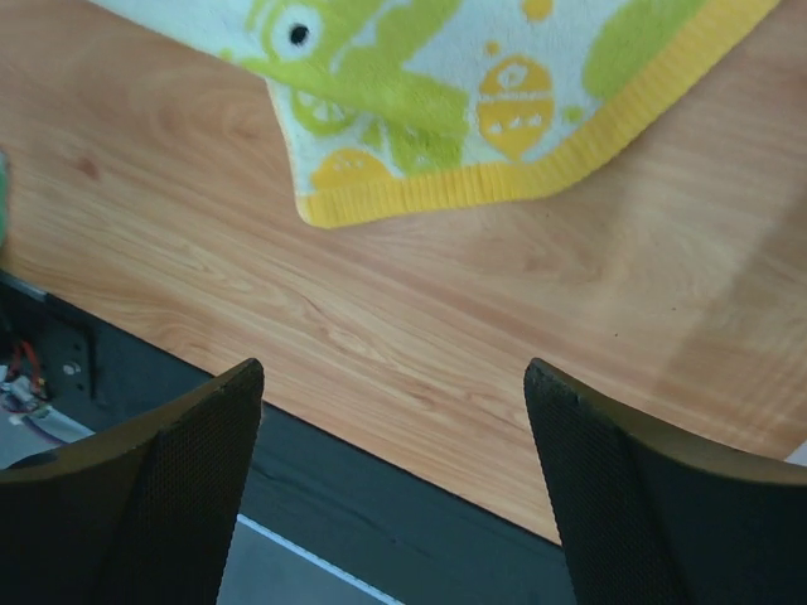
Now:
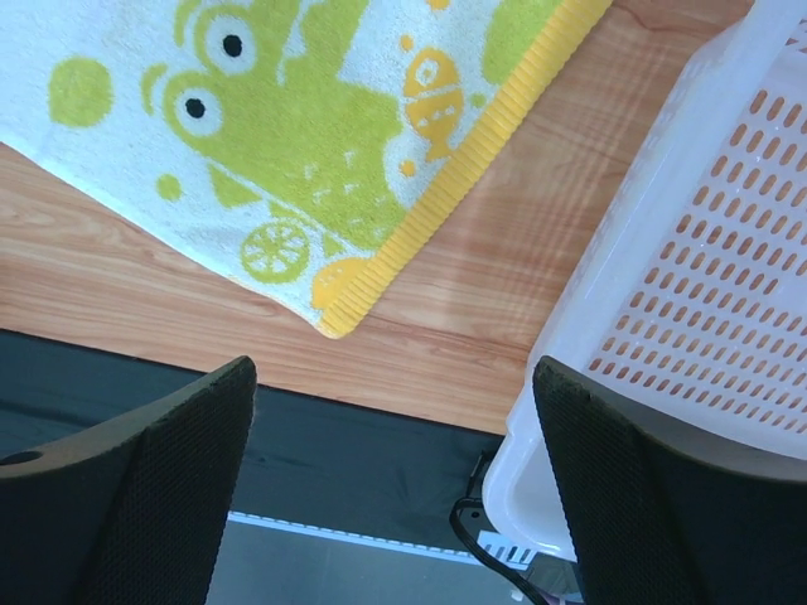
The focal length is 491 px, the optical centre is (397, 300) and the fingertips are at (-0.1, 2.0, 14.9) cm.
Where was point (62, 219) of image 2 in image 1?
[259, 289]
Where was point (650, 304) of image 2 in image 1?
out of view
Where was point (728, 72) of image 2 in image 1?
out of view
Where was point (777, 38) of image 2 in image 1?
out of view
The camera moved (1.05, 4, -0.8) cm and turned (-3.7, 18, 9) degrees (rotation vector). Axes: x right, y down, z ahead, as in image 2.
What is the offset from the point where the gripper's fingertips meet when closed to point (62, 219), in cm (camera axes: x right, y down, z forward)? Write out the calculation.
Same point in image 1: (259, 289)
Lens distortion: small
Without the rotation = (259, 289) rotated by (3.7, -18, -9) degrees = (67, 292)
Parallax in y = 292 − 219 = 73 px
Pixels from centre = 292 − 300 = -8 px
Depth = (focal length × move down − pixels from centre × move ahead) / parallax = (491 × 4 − (-8) × (-0.8)) / 73 = (1964 − 6.4) / 73 = 1957.6 / 73 = 26.8 cm
Right of the camera ≈ -18.7 cm
Down from the camera ≈ -4.4 cm
From the fingertips = (right, down, depth) − fingertips = (-18.7, -4.4, 26.8) − (-0.1, 2.0, 14.9) = (-18.6, -6.4, 11.9) cm
Would closing now pinch that exact spot? no
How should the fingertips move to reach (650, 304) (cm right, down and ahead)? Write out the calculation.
Same point in image 1: out of view, so can't triangulate
Depth ≈ 27.9 cm
Right of the camera = (x − centre x) × depth / focal length = (650 − 397) × 27.9 / 491 = 14.4 cm
Down from the camera = (y − centre y) × depth / focal length = (304 − 300) × 27.9 / 491 = 0.2 cm
From the fingertips = (right, down, depth) − fingertips = (14.4, 0.2, 27.9) − (-0.1, 2.0, 14.9) = (14.5, -1.8, 13.0) cm
Would closing now pinch that exact spot? no
